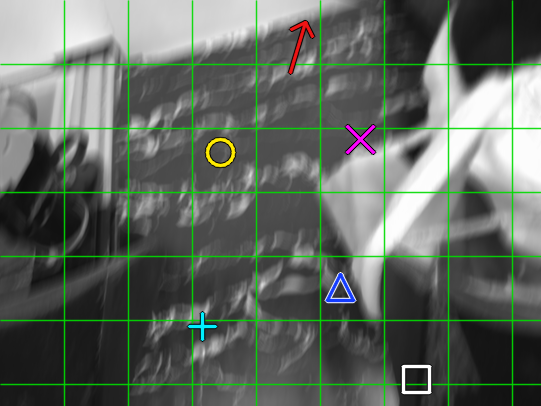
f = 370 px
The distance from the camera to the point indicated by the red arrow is 518 mm.
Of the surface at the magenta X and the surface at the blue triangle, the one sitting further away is the surface at the magenta X.
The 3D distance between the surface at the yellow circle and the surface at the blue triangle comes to 208 mm.
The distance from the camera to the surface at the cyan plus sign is 331 mm.
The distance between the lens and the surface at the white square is 98 mm.
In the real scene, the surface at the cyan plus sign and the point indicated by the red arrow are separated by 425 mm, point to point.
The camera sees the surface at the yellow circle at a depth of 428 mm.
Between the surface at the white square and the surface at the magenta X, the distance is 330 mm.
